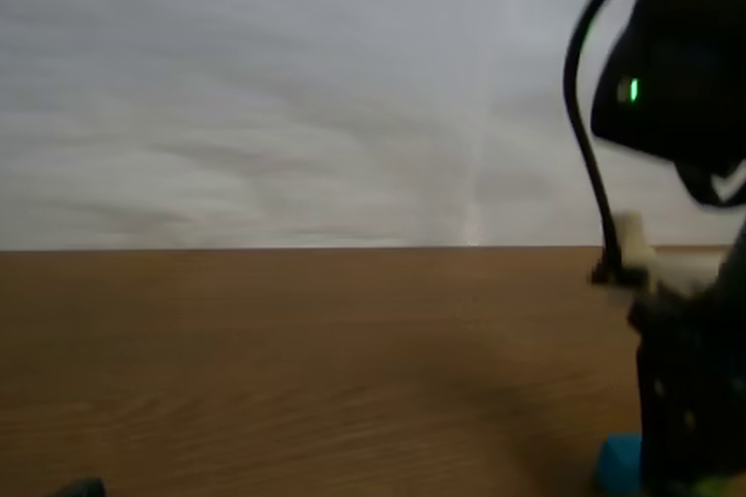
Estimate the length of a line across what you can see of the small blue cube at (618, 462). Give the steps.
True size ≈ 3.7 cm
Edges: (618, 435), (618, 496)
Size in the image = 496 − 435 = 61 px
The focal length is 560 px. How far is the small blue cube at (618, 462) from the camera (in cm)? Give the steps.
Distance = focal length × true size ÷ size in the image = 560 × 3.7 ÷ 61 = 34.0 cm
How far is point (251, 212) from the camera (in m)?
0.61
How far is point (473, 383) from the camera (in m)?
0.44
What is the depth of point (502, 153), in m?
0.63
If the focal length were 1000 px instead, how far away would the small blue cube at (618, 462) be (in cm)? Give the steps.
Distance = focal length × true size ÷ size in the image = 1000 × 3.7 ÷ 61 = 60.7 cm
